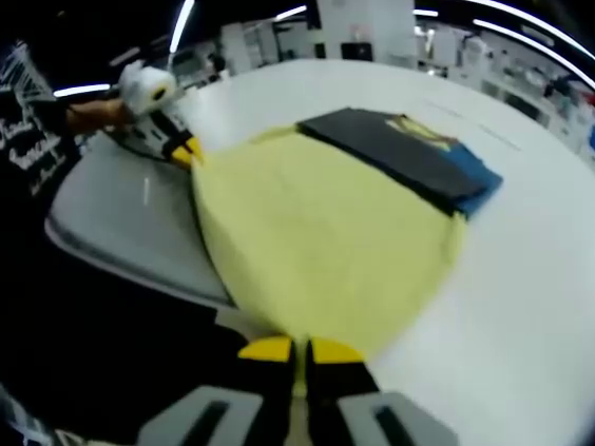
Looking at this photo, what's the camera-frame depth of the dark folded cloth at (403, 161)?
approx. 0.259 meters
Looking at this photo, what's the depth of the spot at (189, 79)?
approx. 4.165 meters
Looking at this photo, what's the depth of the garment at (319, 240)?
approx. 0.177 meters
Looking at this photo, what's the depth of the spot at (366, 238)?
approx. 0.175 meters
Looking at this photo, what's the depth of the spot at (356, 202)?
approx. 0.210 meters
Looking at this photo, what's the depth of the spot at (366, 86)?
approx. 0.588 meters
